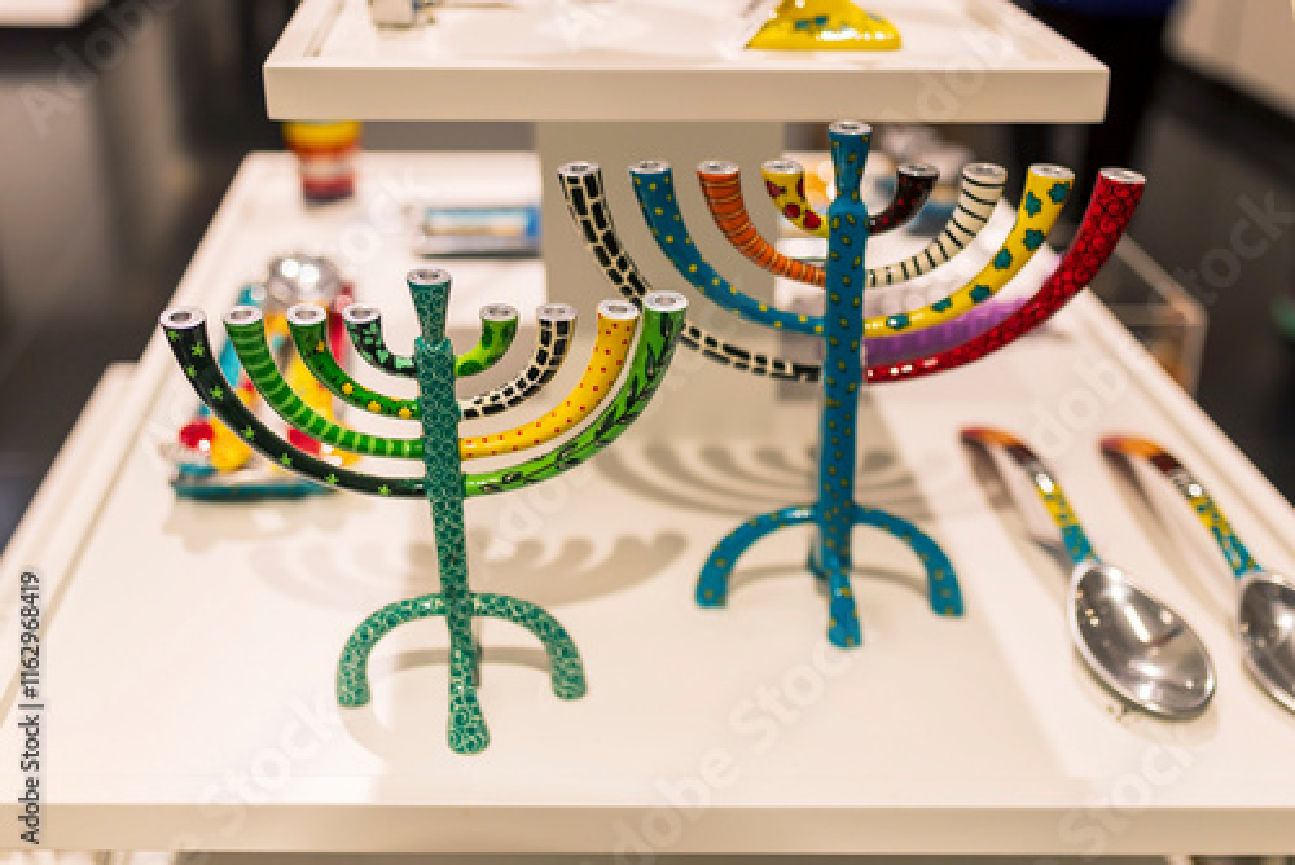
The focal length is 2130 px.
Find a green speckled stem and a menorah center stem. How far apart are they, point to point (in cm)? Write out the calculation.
Green speckled stem: pixel (451, 552), depth ≈ 96.6 cm
Menorah center stem: pixel (843, 374), depth ≈ 100.6 cm
Offset across the image ≈ 19.9 cm
Depth offset = 100.6 − 96.6 = 4.0 cm
Total distance = √(offset across the image² + depth offset²) = √(19.9² + 4.0²) = 20.3 cm
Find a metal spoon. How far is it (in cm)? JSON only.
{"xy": [1117, 612], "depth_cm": 104.3}
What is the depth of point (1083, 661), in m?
1.03
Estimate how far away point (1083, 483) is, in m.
1.18
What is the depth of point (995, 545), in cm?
112.9
